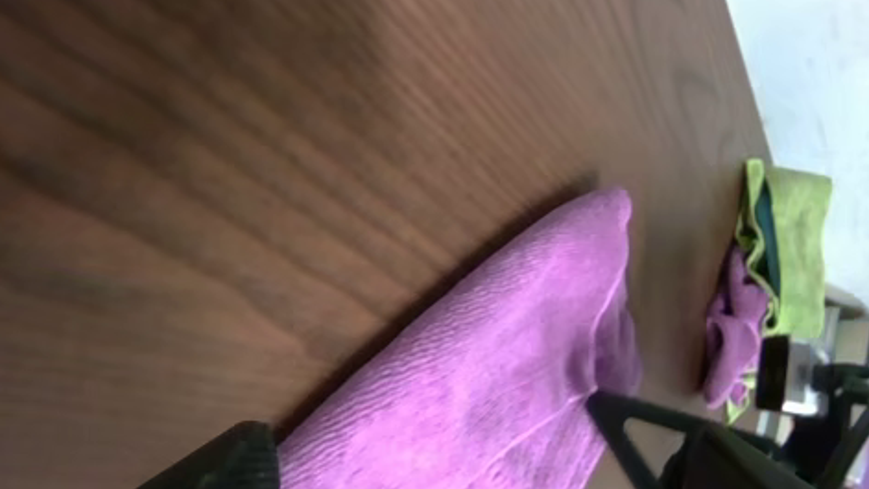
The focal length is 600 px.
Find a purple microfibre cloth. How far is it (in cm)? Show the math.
Location: (738, 307)
Opposite edges: (719, 404), (746, 267)
Size in pixels = √((746 − 719)² + (404 − 267)²) = 140 px
Physical size ≈ 13.6 cm
Depth = focal length × physical size ÷ size in pixels = 600 × 13.6 ÷ 140 = 58.3 cm
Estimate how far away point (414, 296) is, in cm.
22.7
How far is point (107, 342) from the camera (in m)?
0.14
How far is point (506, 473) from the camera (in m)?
0.29
